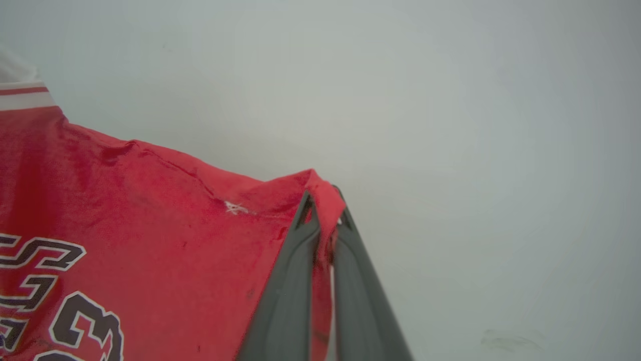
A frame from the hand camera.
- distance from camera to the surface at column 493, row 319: 38 centimeters.
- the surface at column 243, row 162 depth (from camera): 41 centimeters.
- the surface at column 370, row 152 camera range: 33 centimeters.
